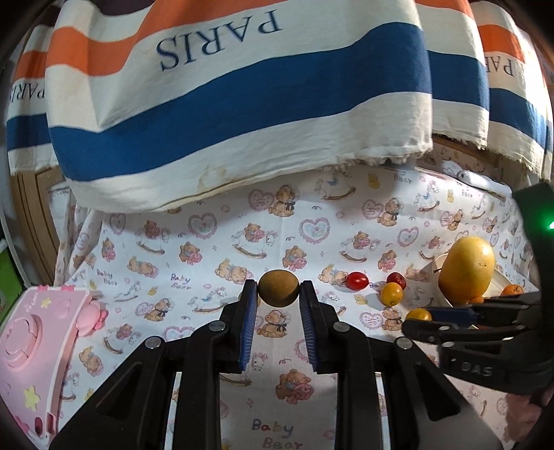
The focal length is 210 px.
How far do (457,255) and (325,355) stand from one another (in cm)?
22.9

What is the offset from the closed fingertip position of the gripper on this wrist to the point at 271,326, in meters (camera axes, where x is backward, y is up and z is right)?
(-0.068, -0.061, -0.004)

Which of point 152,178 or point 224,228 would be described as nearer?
point 152,178

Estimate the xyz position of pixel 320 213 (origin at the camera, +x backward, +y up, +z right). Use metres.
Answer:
(-0.241, 0.020, 0.052)

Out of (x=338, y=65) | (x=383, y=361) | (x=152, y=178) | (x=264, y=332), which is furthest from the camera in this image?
(x=264, y=332)

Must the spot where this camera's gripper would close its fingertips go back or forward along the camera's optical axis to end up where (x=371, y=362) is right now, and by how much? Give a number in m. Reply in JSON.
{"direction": "back", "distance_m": 0.076}

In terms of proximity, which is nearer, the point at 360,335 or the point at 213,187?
the point at 360,335

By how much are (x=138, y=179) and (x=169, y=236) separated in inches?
3.75

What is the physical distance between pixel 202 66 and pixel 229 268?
23.3 centimetres

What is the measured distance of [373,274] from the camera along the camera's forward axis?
266 millimetres

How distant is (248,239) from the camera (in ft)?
0.830

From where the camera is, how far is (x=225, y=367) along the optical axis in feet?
0.215

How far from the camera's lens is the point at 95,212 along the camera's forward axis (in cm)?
23.4

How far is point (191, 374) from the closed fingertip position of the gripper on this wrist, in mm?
84

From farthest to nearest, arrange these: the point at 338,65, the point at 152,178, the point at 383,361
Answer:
the point at 152,178
the point at 338,65
the point at 383,361

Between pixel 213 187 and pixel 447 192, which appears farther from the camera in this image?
pixel 447 192

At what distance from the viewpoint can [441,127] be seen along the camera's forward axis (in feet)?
0.541

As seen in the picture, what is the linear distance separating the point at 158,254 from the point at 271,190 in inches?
6.64

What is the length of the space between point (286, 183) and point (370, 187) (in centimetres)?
9.7

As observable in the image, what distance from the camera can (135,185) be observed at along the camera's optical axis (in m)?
0.163

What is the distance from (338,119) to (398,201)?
13.4 centimetres

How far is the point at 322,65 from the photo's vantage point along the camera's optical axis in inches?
5.46

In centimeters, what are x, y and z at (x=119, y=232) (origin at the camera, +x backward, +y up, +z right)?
(-23.3, -0.2, -21.3)

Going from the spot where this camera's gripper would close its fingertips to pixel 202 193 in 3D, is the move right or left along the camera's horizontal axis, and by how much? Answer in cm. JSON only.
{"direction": "left", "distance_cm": 6.5}

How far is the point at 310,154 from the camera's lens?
6.84 inches

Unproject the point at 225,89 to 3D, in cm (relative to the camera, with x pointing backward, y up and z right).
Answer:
(-15.2, 12.3, -4.3)

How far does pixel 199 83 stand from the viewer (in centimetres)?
15.2
